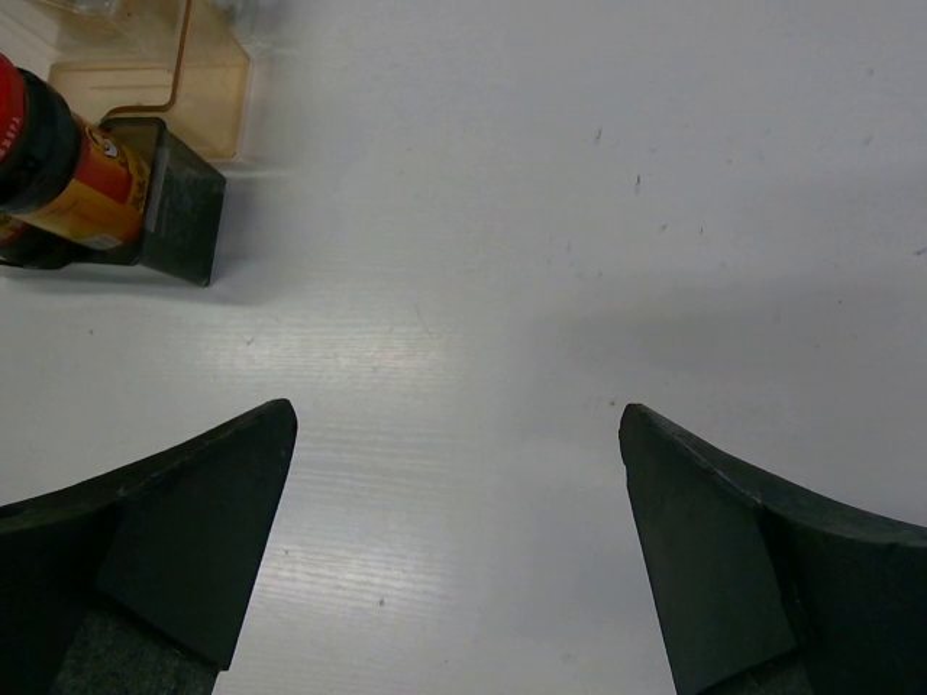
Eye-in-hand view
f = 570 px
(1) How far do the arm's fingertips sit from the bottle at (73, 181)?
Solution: 22.2 cm.
